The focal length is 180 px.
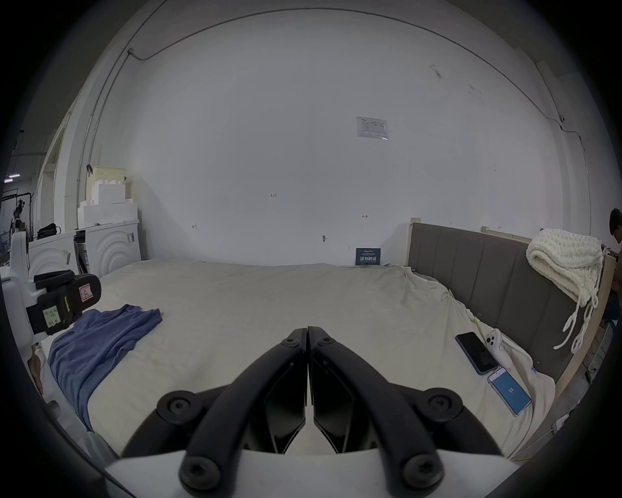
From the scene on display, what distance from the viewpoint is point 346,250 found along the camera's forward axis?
48.37 inches

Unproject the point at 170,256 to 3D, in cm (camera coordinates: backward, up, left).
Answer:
(-127.7, -6.3, 119.6)

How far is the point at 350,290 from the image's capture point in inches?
31.22

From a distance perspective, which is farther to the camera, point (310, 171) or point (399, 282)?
point (310, 171)

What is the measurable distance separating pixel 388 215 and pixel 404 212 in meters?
0.125

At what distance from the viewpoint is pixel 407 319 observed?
1.736 ft

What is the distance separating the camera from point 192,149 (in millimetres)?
1103

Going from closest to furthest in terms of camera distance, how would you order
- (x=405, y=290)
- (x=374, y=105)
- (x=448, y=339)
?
(x=448, y=339), (x=405, y=290), (x=374, y=105)

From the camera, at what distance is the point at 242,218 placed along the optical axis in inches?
47.42

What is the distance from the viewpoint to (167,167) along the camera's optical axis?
1.130m

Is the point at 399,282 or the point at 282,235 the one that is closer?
the point at 399,282

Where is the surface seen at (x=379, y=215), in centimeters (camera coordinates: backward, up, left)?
(-117.7, 22.8, -45.8)

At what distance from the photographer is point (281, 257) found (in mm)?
1246

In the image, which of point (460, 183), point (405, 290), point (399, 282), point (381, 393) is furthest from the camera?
point (460, 183)

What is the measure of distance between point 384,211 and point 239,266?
1.027 m

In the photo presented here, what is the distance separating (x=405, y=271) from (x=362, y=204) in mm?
512

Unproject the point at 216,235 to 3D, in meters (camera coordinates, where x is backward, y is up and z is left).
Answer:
(-1.230, 0.105, 0.691)

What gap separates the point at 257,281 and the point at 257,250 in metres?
0.404

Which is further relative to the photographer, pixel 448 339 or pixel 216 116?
pixel 216 116

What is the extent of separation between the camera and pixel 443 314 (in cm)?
51.9

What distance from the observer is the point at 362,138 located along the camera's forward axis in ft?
3.525

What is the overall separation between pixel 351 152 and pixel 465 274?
980 millimetres

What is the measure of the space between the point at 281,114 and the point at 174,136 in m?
0.938
